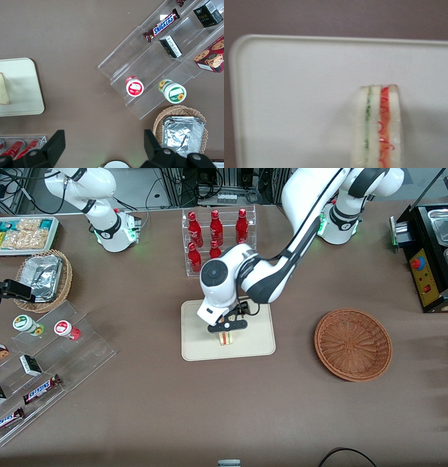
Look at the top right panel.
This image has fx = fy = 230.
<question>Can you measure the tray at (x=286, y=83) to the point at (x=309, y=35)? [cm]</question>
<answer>7.1</answer>
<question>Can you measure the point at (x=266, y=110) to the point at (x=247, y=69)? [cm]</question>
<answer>6.2</answer>
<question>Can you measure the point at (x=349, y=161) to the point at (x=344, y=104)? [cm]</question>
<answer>8.2</answer>
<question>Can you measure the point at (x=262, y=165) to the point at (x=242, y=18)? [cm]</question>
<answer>20.9</answer>
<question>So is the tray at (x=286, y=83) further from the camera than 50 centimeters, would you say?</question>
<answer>No</answer>
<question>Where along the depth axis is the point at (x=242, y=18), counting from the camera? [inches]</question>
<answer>12.6</answer>
